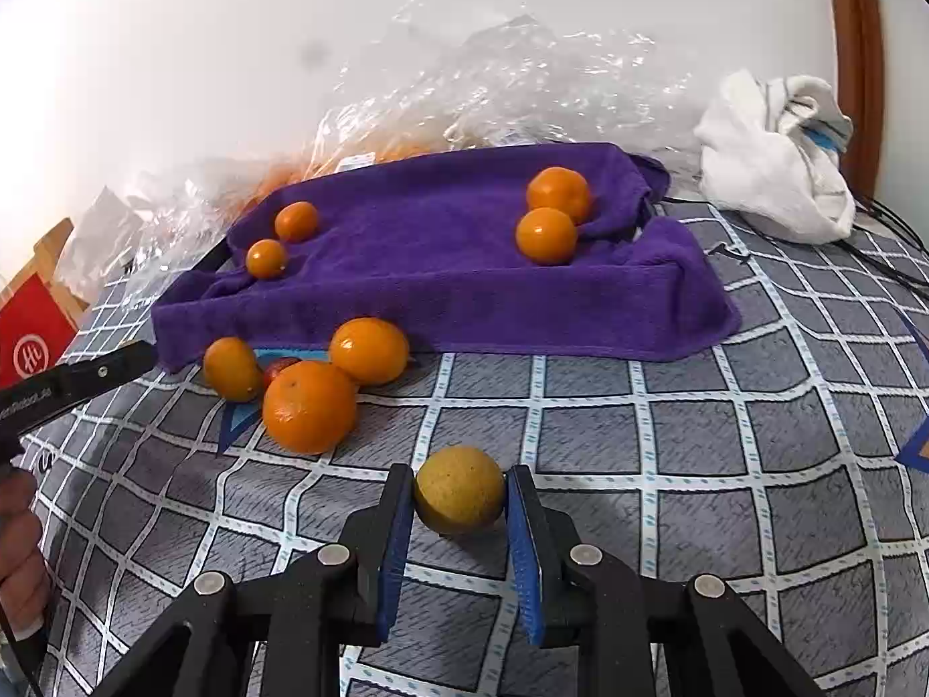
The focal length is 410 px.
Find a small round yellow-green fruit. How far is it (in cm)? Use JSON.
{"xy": [460, 483], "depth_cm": 10.8}
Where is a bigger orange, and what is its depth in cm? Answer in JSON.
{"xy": [311, 404], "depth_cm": 15.5}
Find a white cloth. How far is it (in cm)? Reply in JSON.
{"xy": [776, 138], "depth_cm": 18.4}
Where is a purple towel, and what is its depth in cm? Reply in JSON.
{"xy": [415, 247], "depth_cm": 27.4}
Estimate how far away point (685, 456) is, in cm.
13.0
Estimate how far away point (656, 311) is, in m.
0.158
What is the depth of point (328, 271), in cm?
27.5
